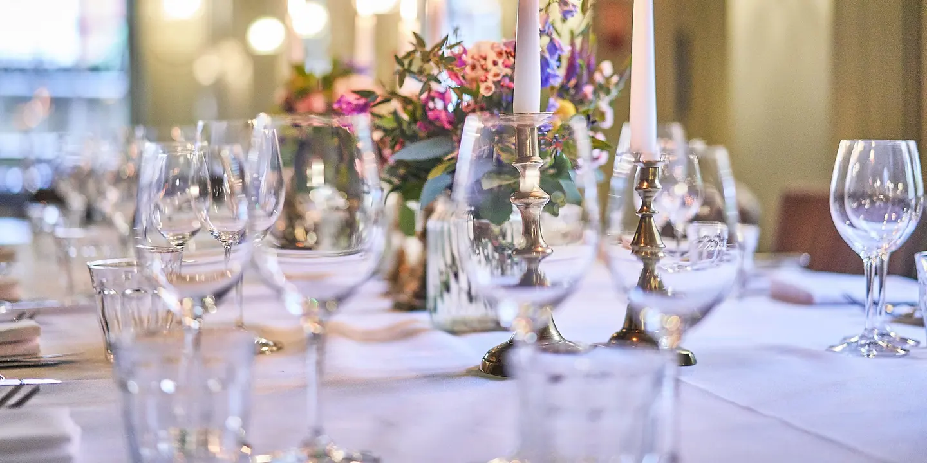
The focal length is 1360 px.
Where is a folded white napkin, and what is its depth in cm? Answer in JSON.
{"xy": [834, 288], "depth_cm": 164.7}
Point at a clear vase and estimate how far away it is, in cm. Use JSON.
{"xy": [452, 280], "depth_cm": 145.7}
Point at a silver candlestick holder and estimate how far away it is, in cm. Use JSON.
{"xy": [529, 241], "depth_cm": 106.5}
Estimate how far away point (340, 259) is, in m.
1.01
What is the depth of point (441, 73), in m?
1.41
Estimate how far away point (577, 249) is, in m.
1.03
